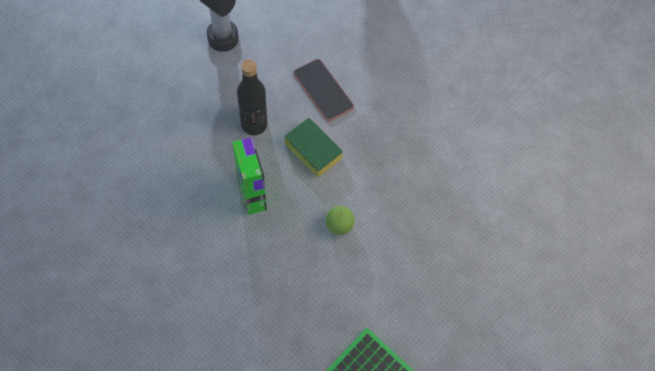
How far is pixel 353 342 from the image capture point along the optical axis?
143.9 cm

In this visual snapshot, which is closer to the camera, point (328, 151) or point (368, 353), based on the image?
point (368, 353)

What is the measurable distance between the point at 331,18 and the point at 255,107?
0.386 meters

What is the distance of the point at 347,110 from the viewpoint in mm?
1669

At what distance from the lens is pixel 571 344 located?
57.90 inches

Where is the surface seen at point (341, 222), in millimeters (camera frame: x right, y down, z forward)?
(29, 75, 1502)

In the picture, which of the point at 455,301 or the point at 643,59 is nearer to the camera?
the point at 455,301

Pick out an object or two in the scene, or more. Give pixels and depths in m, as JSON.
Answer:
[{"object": "sponge", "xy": [313, 147], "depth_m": 1.594}, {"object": "box", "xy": [249, 175], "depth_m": 1.399}]

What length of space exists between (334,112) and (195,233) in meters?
0.415

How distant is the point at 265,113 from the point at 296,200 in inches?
7.92

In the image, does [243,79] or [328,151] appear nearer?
[243,79]

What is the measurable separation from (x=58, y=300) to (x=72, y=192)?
236 mm

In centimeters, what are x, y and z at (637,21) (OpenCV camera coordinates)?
(77.4, -41.0, 182.4)

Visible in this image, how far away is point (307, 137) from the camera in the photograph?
1.603 m

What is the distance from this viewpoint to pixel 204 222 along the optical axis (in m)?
1.547

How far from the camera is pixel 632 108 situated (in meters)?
1.714

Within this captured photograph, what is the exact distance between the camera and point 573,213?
159.3 centimetres

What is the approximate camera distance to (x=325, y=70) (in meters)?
1.711
